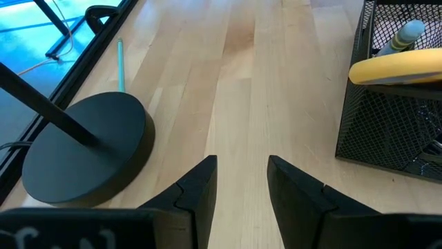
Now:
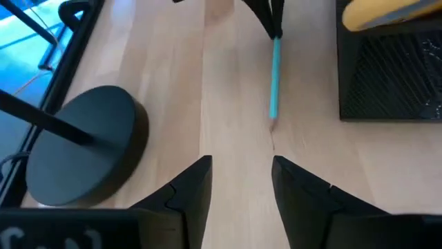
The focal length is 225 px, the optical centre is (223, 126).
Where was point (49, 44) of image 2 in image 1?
[62, 35]
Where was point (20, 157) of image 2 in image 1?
[20, 146]
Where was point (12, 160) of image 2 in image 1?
[10, 147]
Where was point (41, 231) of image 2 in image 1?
on the gripper
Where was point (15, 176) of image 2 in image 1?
[10, 164]
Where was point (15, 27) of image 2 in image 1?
[32, 12]
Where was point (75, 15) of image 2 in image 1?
[100, 19]
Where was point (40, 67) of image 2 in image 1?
[47, 55]
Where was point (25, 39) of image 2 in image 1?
[39, 26]
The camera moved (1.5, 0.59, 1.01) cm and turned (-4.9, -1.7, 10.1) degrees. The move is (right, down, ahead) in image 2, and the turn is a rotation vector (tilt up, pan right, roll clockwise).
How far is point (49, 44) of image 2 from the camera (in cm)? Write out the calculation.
In image 1: (62, 35)
Lens distortion: small
With the camera's turn undone = (62, 35) rotated by (4.9, 1.7, -10.1) degrees = (52, 44)
Shift in x = 52 - 49 = 3 px, too small to triangulate
Depth ~ 236.8 cm
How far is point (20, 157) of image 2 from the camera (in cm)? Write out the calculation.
In image 1: (20, 146)
Lens distortion: small
With the camera's turn undone = (20, 146) rotated by (4.9, 1.7, -10.1) degrees = (38, 160)
Shift in x = 38 - 20 = 18 px
Pixels from centre = 38 - 223 = -185 px
Depth = (focal length * move right - pixels from centre * move ahead) / shift = (225 * 1.5 - (-185) * 1.01) / 18 = (337.5 - (-186.85)) / 18 = 524.35 / 18 = 29.1 cm
